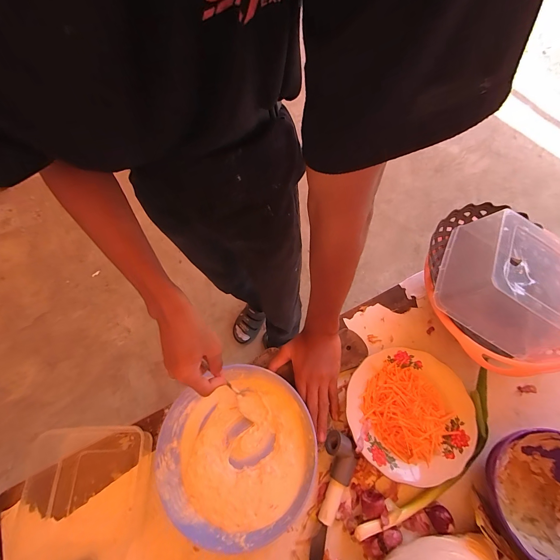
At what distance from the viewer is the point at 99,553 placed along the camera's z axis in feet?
1.293

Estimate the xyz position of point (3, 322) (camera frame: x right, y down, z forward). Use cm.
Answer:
(-141.5, 21.7, 145.8)

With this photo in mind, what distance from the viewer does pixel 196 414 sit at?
442mm

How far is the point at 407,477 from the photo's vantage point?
393mm

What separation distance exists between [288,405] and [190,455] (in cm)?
16.1

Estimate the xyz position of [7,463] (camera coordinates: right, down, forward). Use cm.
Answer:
(-117.8, 79.6, 123.2)

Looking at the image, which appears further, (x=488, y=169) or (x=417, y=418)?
(x=488, y=169)

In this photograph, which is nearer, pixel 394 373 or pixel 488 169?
pixel 394 373

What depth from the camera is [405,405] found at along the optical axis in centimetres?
41.9

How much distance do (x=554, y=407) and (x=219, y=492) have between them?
0.521m

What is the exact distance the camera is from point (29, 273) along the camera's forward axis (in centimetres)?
162.3

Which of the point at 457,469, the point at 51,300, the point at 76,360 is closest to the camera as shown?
the point at 457,469

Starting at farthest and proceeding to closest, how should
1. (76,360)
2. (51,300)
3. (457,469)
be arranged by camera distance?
(51,300) → (76,360) → (457,469)

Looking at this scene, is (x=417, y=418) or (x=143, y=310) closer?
(x=417, y=418)

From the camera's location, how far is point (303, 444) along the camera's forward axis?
413mm

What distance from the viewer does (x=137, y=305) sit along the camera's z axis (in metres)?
1.379

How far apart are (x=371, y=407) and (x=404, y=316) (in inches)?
6.73

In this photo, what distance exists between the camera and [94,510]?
416 millimetres

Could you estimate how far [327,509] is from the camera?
0.387 meters

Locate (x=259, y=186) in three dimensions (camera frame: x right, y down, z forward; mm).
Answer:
(-33, -150, 455)

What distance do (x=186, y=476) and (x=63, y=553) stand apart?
0.193m

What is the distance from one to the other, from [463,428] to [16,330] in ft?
6.242

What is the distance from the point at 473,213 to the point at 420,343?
23.0 centimetres
